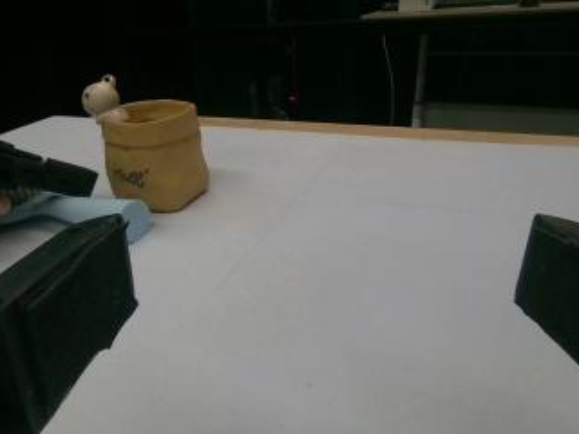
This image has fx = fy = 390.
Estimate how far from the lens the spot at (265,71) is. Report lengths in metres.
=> 2.009 m
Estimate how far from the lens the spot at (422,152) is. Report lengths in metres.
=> 0.394 m
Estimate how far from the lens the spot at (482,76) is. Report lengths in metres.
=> 1.551 m
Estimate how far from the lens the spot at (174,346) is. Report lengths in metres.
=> 0.199 m
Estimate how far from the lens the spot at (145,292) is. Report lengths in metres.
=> 0.240 m
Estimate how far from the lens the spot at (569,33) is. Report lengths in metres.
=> 1.386 m
